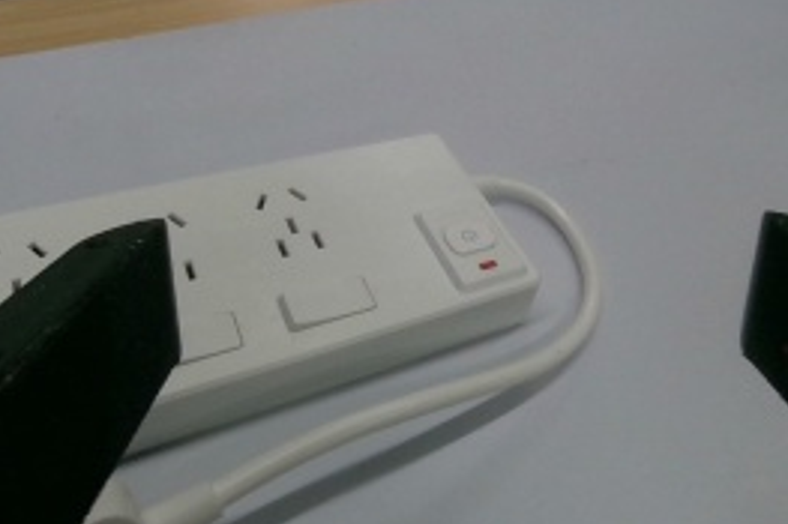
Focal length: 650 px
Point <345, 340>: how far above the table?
2.3 centimetres
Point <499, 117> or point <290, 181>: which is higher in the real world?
Point <290, 181>
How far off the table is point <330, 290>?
2.5 centimetres
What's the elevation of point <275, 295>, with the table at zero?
2.3 centimetres
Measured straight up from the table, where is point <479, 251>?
2.6 centimetres
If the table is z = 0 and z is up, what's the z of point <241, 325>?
2.3 centimetres
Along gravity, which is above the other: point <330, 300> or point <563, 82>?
Point <330, 300>
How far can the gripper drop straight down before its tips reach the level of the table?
11.3 centimetres
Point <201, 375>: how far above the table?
2.3 centimetres
